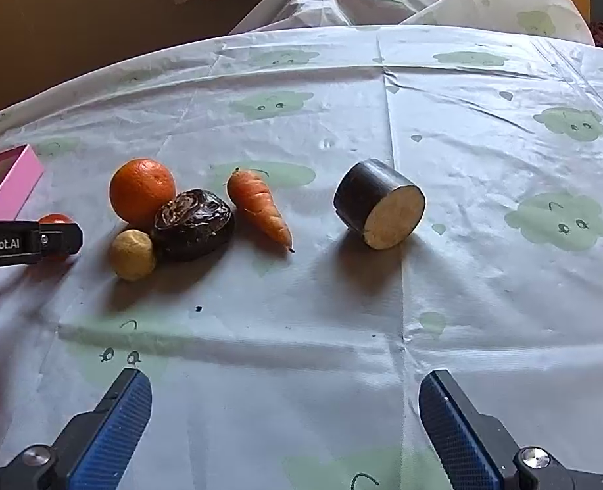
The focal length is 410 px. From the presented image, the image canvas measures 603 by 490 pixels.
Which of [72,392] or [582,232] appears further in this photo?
[582,232]

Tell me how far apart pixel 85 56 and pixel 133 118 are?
1.216m

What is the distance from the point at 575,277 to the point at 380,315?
0.097 metres

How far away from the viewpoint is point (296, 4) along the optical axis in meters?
0.566

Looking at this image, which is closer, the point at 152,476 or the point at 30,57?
the point at 152,476

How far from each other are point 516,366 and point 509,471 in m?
0.080

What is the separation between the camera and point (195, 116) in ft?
1.020

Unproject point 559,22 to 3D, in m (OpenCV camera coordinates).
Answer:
(0.376, -0.325, 0.432)

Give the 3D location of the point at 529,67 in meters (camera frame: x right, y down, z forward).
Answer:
(0.213, -0.166, 0.307)

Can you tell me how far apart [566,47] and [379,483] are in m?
0.466

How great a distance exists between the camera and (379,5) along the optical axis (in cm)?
63.9

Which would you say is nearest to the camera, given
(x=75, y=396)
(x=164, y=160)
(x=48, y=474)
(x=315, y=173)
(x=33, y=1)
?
(x=48, y=474)

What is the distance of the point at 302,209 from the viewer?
214 millimetres

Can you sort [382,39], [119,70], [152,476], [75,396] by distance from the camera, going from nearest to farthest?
[152,476]
[75,396]
[382,39]
[119,70]

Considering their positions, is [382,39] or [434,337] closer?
[434,337]

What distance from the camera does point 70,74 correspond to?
1.256 meters

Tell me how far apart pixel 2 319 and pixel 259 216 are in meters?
0.165

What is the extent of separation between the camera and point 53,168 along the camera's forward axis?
300 mm

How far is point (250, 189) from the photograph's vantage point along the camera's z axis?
0.206 metres

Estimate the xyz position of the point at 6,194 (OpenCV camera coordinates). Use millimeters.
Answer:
(-223, -41, 246)

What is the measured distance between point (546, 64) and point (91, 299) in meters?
0.422

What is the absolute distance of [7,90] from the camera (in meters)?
1.287

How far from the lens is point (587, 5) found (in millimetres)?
762
